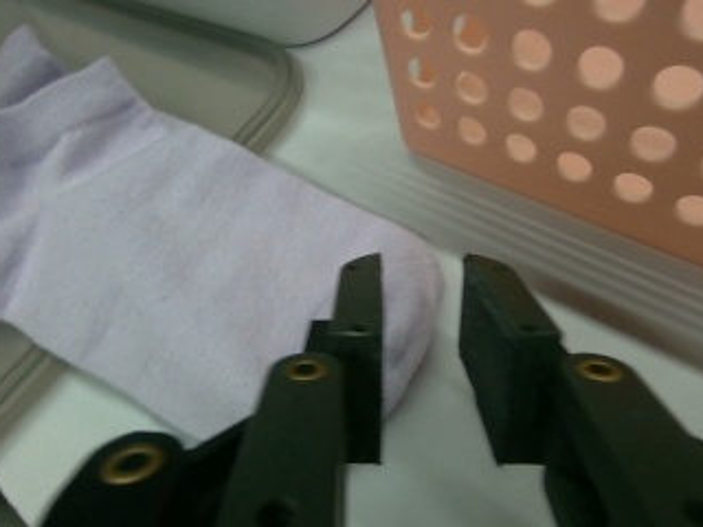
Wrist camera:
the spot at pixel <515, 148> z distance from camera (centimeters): 12.8
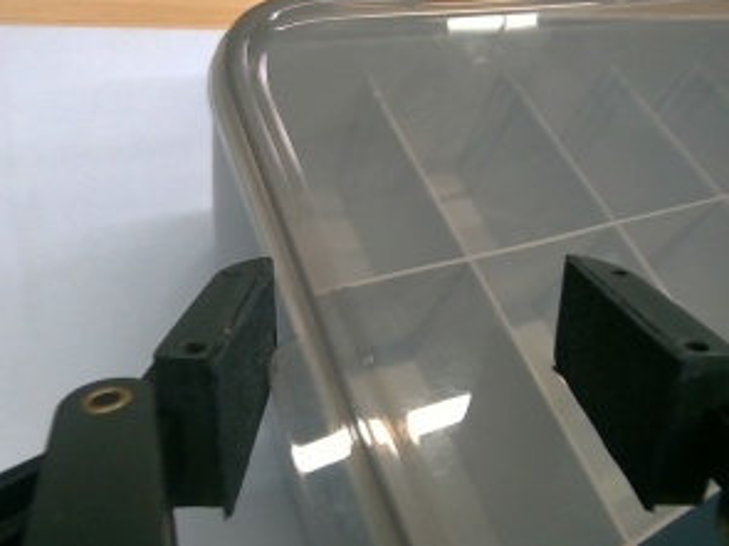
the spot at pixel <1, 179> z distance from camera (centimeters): 19.1
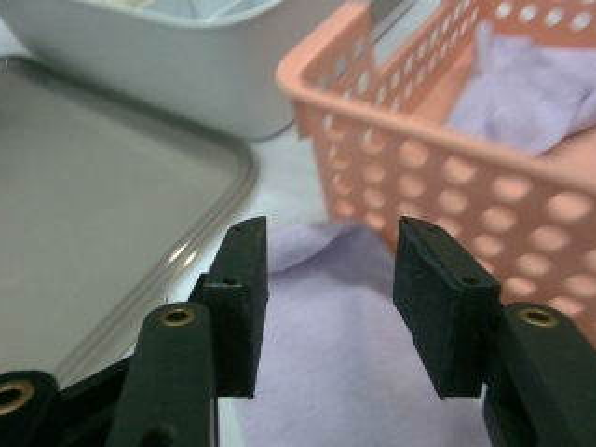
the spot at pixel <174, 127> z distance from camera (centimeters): 26.8
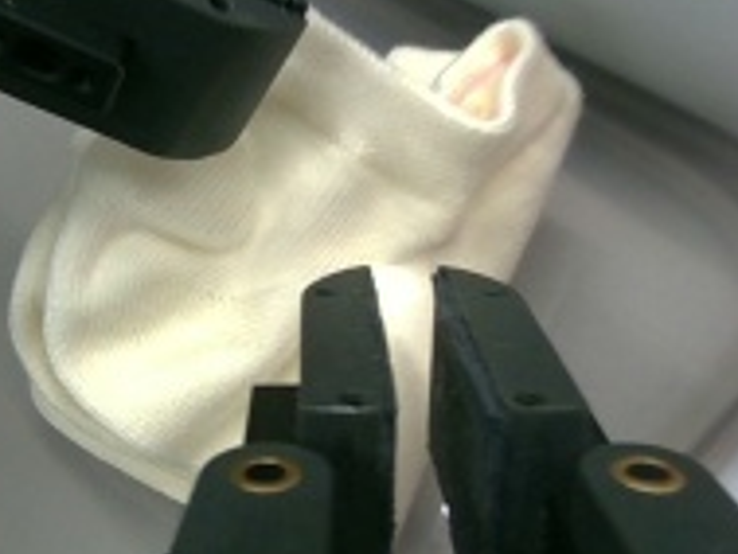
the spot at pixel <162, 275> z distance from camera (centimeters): 11.4
